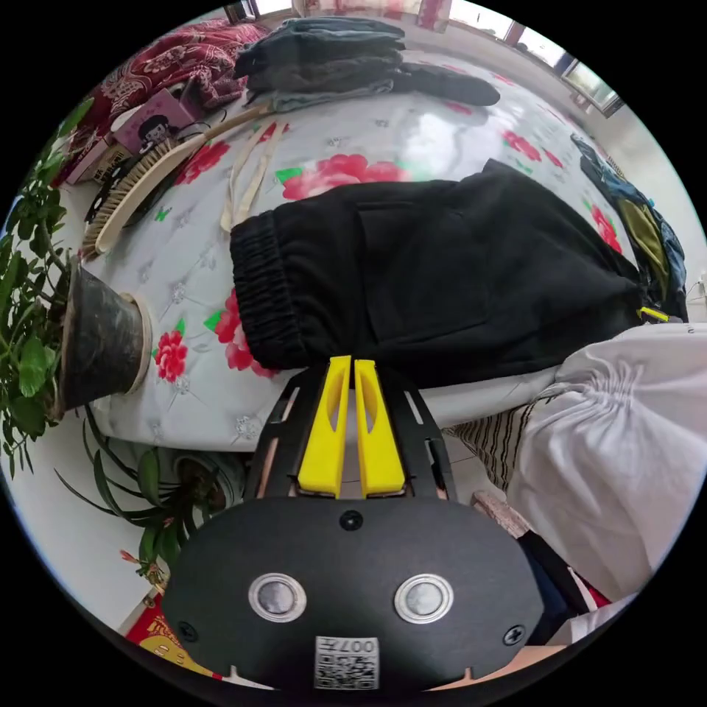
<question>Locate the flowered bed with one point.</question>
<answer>x=191, y=295</answer>
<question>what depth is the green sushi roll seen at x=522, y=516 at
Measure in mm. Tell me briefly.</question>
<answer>I don't see any green sushi roll in this image.</answer>
